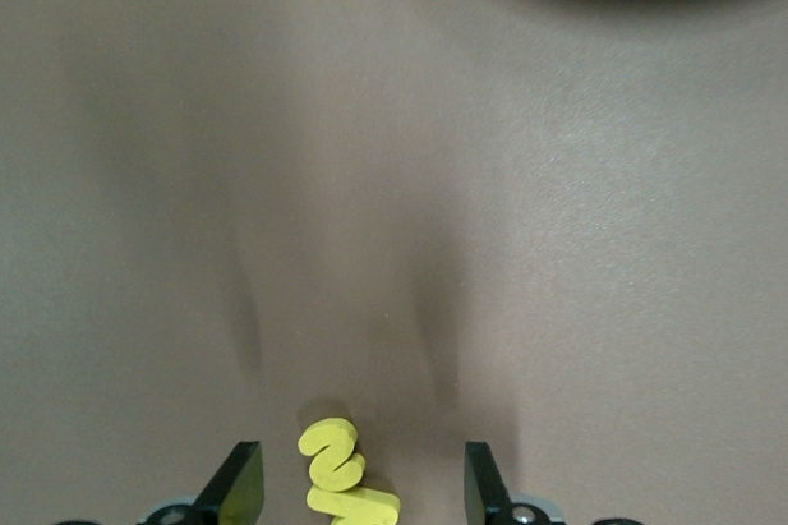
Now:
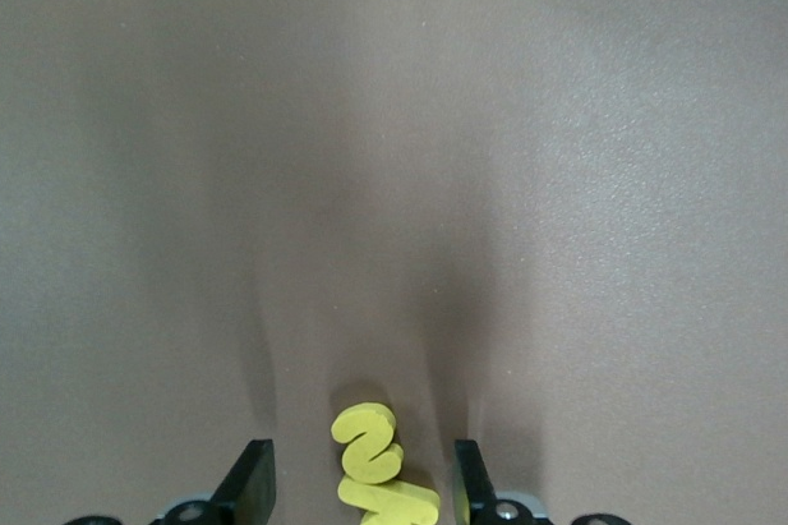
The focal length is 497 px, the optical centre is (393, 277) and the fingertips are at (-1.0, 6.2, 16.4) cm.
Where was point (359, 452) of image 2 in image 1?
[324, 463]
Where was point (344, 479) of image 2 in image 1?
[312, 488]
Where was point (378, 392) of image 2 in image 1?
[340, 408]
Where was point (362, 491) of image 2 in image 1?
[328, 498]
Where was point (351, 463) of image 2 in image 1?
[318, 473]
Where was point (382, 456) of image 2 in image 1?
[345, 466]
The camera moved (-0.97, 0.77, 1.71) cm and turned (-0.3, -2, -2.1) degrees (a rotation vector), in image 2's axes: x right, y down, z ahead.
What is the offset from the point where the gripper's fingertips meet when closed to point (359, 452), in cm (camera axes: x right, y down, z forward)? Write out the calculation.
Same point in image 1: (324, 463)
Lens distortion: small
Without the rotation = (324, 463) rotated by (0.3, 2, 2.1) degrees = (335, 457)
Shift in x = 335 - 359 = -24 px
Pixels from centre = 335 - 393 = -58 px
Depth = (focal length * move right - pixels from centre * move ahead) / shift = (497 * (-0.97) - (-58) * 1.71) / (-24) = (-482.09 - (-99.18)) / (-24) = -382.91 / (-24) = 16.0 cm
Right of the camera = (x - centre x) * depth / focal length = (359 - 393) * 16.0 / 497 = -1.1 cm
Down from the camera = (y - centre y) * depth / focal length = (452 - 277) * 16.0 / 497 = 5.6 cm
From the fingertips = (right, down, depth) - fingertips = (-1.1, 5.6, 16.0) - (-1.0, 6.2, 16.4) = (-0.1, -0.6, -0.4) cm
Is that point where the fingertips would close? yes
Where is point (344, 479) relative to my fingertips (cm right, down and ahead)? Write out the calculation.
Same point in image 1: (312, 488)
Lens distortion: small
Without the rotation = (312, 488) rotated by (0.3, 2, 2.1) degrees = (322, 481)
Shift in x = 322 - 344 = -22 px
Pixels from centre = 322 - 393 = -71 px
Depth = (focal length * move right - pixels from centre * move ahead) / shift = (497 * (-0.97) - (-71) * 1.71) / (-22) = (-482.09 - (-121.41)) / (-22) = -360.68 / (-22) = 16.4 cm
Right of the camera = (x - centre x) * depth / focal length = (344 - 393) * 16.4 / 497 = -1.6 cm
Down from the camera = (y - centre y) * depth / focal length = (479 - 277) * 16.4 / 497 = 6.7 cm
From the fingertips = (right, down, depth) - fingertips = (-1.6, 6.7, 16.4) - (-1.0, 6.2, 16.4) = (-0.6, 0.5, 0.0) cm
Is that point where the fingertips would close? yes
